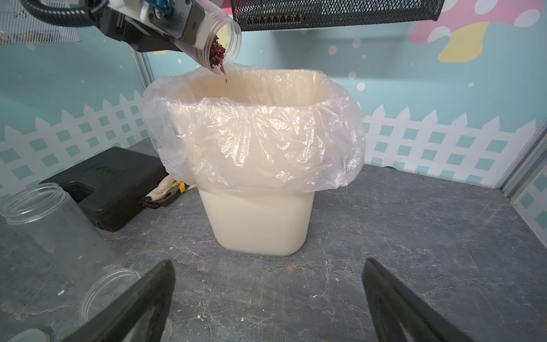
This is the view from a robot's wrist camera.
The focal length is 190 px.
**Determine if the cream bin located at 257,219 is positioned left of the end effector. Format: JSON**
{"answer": true}

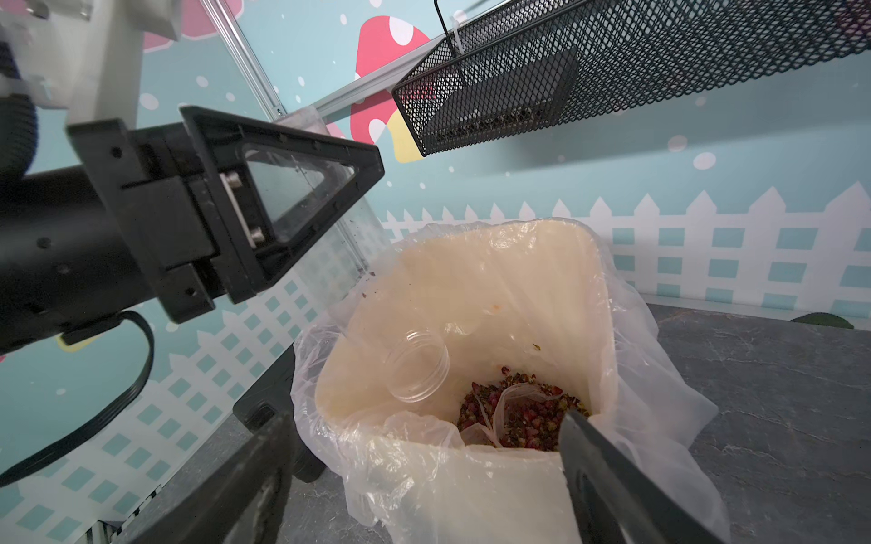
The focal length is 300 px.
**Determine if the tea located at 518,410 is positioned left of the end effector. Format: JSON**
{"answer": false}

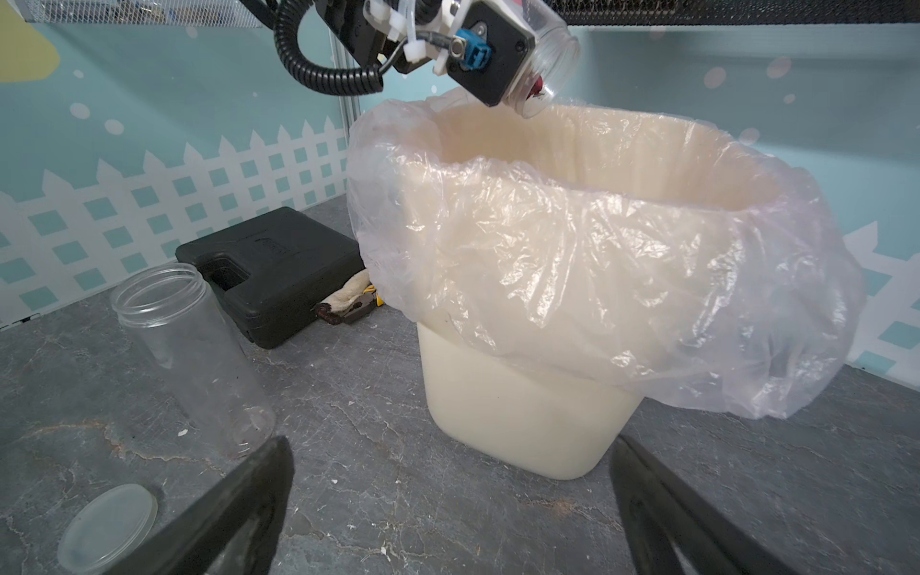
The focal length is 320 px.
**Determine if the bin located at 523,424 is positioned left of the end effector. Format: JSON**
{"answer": false}

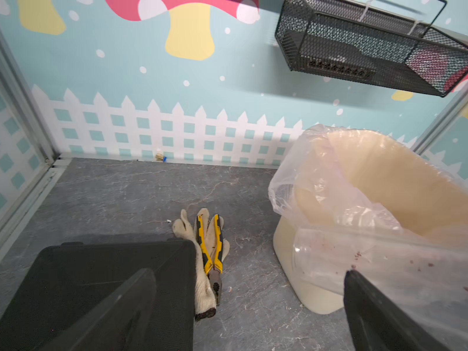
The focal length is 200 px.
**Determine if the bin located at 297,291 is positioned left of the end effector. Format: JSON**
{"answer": false}

